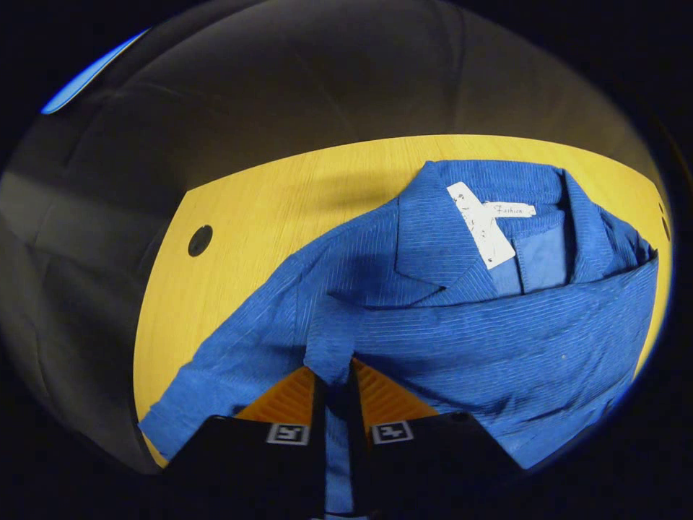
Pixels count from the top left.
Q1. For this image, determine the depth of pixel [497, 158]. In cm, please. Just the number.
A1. 20.7

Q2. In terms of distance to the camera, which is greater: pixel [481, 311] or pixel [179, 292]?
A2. pixel [179, 292]

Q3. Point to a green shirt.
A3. No green shirt in view.

